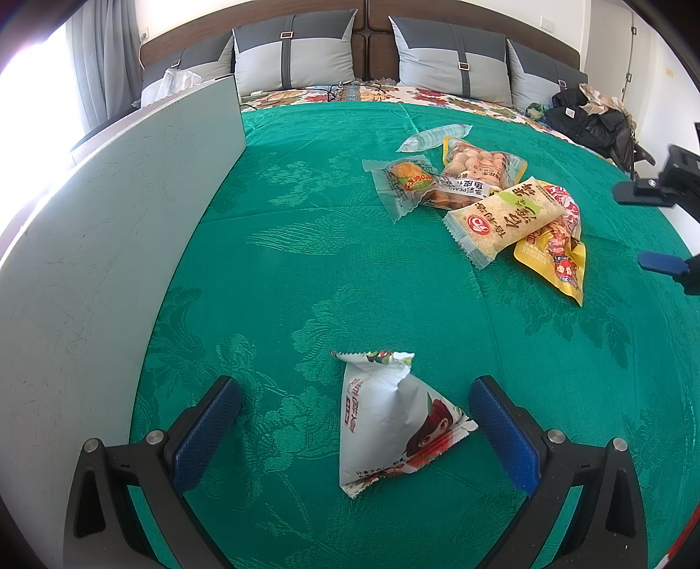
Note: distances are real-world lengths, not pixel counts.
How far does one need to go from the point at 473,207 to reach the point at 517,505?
0.17 meters

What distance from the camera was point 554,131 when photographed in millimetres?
705

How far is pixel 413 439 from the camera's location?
0.08 metres

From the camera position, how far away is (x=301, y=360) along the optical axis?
0.12 meters

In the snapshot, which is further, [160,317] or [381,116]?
[381,116]

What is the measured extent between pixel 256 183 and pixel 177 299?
13.0cm

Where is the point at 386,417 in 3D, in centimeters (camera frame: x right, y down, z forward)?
(1.0, 3.5, 7.5)

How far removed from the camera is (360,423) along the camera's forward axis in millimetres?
79

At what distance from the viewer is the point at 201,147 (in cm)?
17.1

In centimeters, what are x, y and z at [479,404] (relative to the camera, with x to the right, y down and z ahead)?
(5.2, 4.2, 9.7)

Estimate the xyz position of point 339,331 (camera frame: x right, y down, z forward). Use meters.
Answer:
(-0.007, 0.014, 0.129)

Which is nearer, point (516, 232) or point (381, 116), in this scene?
point (516, 232)

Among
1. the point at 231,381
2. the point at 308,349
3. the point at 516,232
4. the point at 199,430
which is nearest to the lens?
the point at 199,430

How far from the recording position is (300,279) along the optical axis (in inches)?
5.86

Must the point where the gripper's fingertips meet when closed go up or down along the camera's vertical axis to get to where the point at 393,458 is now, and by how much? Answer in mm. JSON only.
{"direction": "down", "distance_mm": 19}

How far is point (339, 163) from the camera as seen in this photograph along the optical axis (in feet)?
0.76

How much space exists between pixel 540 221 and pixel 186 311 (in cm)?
23.4

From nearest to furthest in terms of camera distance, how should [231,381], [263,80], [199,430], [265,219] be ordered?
[199,430] < [231,381] < [265,219] < [263,80]

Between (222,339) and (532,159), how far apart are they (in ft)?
1.36

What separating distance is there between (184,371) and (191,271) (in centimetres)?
7.2

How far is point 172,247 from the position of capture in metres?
0.15

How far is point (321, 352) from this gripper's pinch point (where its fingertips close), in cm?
2.0

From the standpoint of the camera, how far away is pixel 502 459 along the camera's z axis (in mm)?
71

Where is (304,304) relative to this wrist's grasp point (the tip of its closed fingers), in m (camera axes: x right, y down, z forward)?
(-0.025, -0.033, 0.009)

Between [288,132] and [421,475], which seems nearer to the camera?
[421,475]

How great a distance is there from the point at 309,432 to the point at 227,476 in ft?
0.14

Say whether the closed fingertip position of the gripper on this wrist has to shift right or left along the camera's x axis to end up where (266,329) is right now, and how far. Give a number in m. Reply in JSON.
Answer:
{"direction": "left", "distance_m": 0.043}
